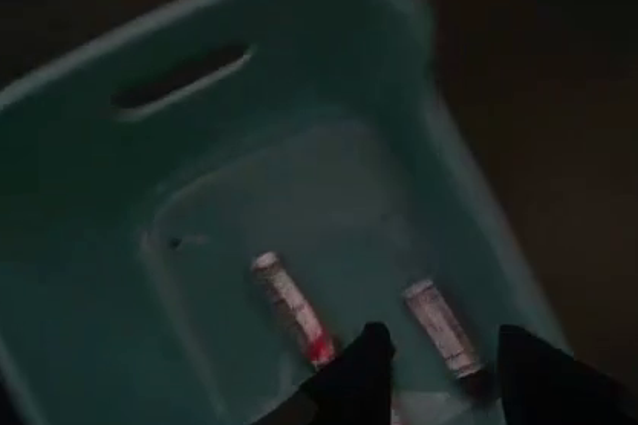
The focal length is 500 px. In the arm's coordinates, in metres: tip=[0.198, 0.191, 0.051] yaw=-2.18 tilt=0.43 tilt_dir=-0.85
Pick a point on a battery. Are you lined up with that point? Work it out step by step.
Battery: at (429, 308)
Spot straight below the gripper: (411, 333)
Offset right in the picture: about 0.005 m
Offset up in the picture: about 0.007 m
Picture right, in the arm's axes = (cos(yaw), sin(yaw)) = (cos(-2.18), sin(-2.18)) = (-0.572, -0.820)
Picture up, in the arm's axes = (-sin(yaw), cos(yaw)) = (0.820, -0.572)
Move = offset right * picture right + offset up * picture up = 0.005 * (-0.572, -0.820) + 0.007 * (0.820, -0.572) = (0.003, -0.008) m
Goal = tip + move = (0.198, 0.191) + (0.003, -0.008) = (0.201, 0.183) m
Distance to move = sqrt(0.003^2 + (-0.008)^2) = 0.009 m
Lined up (within 0.02 m)? 0.009 < 0.02, so yes
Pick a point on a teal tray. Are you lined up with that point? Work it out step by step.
Teal tray: at (120, 190)
Spot straight below the gripper: (411, 333)
Offset right in the picture: about -0.079 m
Offset up in the picture: about 0.039 m
Picture right, in the arm's axes = (cos(yaw), sin(yaw)) = (cos(-2.18), sin(-2.18)) = (-0.572, -0.820)
Picture up, in the arm's axes = (-sin(yaw), cos(yaw)) = (0.820, -0.572)
Move = offset right * picture right + offset up * picture up = -0.079 * (-0.572, -0.820) + 0.039 * (0.820, -0.572) = (0.077, 0.042) m
Goal = tip + move = (0.198, 0.191) + (0.077, 0.042) = (0.275, 0.233) m
Distance to move = sqrt(0.077^2 + 0.042^2) = 0.088 m
Lined up (within 0.02 m)? 0.088 >= 0.02, so no
